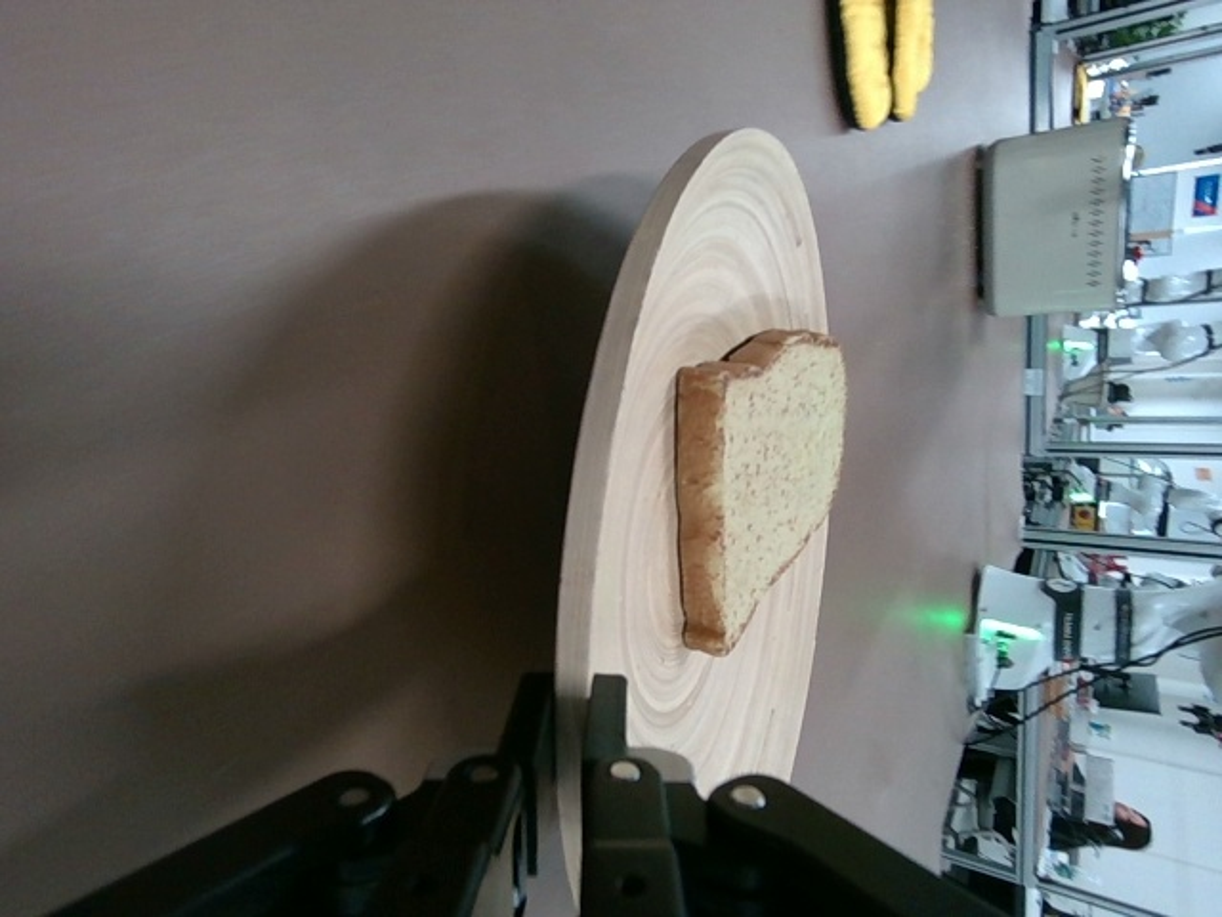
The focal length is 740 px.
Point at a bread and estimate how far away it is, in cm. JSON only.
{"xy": [757, 411], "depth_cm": 26.5}
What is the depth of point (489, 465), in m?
0.243
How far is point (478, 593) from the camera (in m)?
0.241
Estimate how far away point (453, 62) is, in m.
0.223
